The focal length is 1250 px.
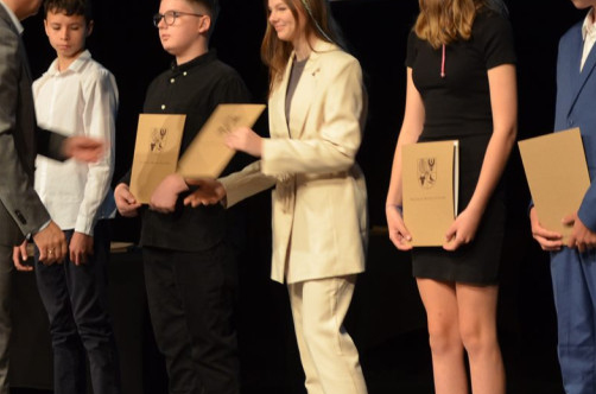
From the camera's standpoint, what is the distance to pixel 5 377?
127 inches

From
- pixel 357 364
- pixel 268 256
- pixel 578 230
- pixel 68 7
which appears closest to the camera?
pixel 578 230

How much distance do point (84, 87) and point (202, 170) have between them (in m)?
0.69

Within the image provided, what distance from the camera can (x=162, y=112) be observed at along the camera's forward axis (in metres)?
3.79

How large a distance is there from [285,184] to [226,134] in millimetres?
217

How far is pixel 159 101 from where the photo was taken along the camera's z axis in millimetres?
3786

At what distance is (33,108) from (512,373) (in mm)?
3037

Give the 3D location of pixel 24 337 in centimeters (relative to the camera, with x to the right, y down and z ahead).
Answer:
(-102, 52, 470)

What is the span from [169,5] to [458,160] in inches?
43.3

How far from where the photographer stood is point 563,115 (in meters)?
2.99

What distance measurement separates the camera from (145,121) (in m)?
3.66

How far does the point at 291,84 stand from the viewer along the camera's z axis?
138 inches

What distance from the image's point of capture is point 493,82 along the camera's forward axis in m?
3.10

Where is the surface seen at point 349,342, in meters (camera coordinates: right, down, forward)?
(0.14, 0.40, 3.42)

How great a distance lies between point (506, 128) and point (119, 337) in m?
2.05

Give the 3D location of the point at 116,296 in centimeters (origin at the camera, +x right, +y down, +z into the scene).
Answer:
(-66, 36, 460)

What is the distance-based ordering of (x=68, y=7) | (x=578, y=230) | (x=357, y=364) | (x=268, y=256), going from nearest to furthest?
(x=578, y=230) < (x=357, y=364) < (x=68, y=7) < (x=268, y=256)

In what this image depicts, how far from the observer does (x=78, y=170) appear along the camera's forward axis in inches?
158

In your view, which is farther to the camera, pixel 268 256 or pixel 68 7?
pixel 268 256

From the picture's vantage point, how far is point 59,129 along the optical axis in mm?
3983

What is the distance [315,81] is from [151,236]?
734 millimetres

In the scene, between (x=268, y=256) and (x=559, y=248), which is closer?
(x=559, y=248)
